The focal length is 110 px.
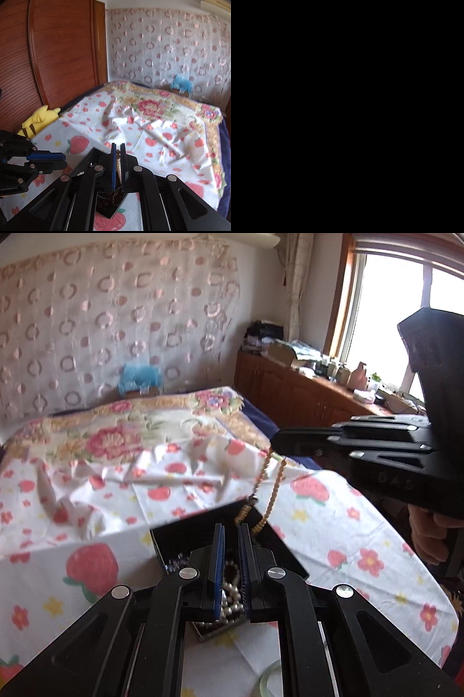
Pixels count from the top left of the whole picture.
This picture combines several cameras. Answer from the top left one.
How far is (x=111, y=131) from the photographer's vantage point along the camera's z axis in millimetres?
690

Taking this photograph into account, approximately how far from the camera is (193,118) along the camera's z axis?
2.670ft

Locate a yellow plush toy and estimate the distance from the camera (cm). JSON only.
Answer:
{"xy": [37, 119], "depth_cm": 54.3}

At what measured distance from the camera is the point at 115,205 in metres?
0.170

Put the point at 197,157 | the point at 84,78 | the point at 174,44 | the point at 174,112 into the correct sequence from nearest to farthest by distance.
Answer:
1. the point at 197,157
2. the point at 174,112
3. the point at 84,78
4. the point at 174,44

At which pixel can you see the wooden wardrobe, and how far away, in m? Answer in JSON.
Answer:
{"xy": [47, 52], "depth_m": 0.652}

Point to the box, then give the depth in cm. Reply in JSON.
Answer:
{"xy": [90, 159], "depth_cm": 25.4}

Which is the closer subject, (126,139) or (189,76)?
(126,139)

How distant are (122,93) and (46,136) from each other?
93.3cm

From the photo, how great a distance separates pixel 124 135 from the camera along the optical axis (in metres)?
0.691

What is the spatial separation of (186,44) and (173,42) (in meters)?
0.219

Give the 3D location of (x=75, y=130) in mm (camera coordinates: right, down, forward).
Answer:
(-152, 54, 393)

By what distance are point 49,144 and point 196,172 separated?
25.93 inches

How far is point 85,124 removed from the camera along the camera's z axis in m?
0.738

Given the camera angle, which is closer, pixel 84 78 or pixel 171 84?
pixel 84 78

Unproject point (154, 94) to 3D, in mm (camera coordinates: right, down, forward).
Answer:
(427, -231, 1152)

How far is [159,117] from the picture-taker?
2.819 ft

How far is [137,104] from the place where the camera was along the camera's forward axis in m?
1.029

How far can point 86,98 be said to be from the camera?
99.1 centimetres

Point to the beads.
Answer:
(118,159)

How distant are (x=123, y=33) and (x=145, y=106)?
5.037 ft
